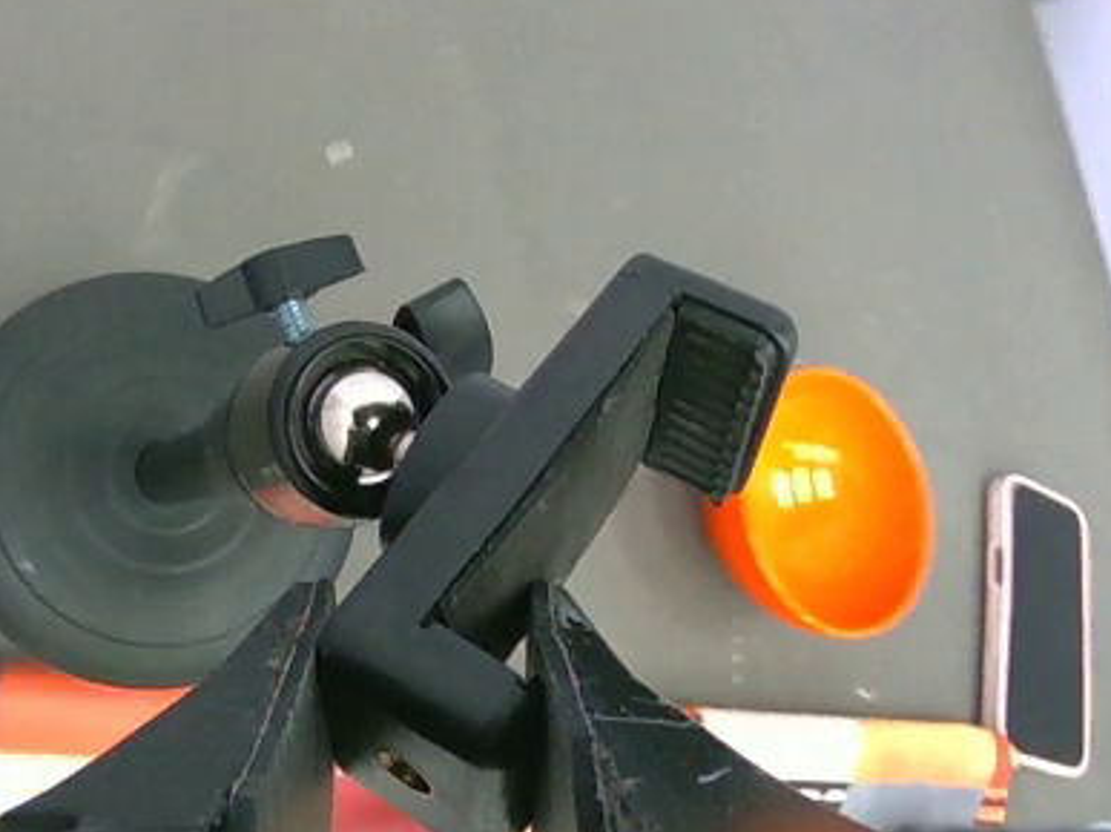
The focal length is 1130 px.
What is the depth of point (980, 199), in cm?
66.2
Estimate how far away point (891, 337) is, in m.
0.59
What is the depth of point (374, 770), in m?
0.13
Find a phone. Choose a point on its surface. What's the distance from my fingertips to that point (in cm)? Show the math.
Where the fingertips would meet: pixel (432, 614), depth ≈ 14.9 cm
Phone: pixel (1037, 575), depth ≈ 60.2 cm
Ahead = object depth − fingertip depth = 60.2 − 14.9 = 45.3 cm
Right of the fingertips ≈ 33.0 cm
Down from the fingertips ≈ 3.8 cm
Distance = √(ahead² + right² + down²) = √(45.3² + 33.0² + 3.8²) = 56.2 cm
